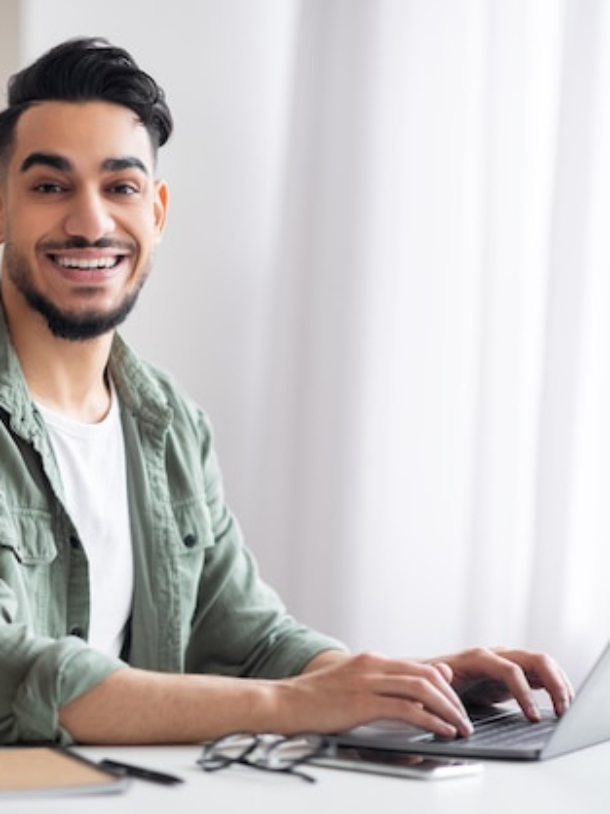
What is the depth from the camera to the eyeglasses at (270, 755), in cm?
164.4
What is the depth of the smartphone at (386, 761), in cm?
159.3
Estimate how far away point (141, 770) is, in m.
1.55
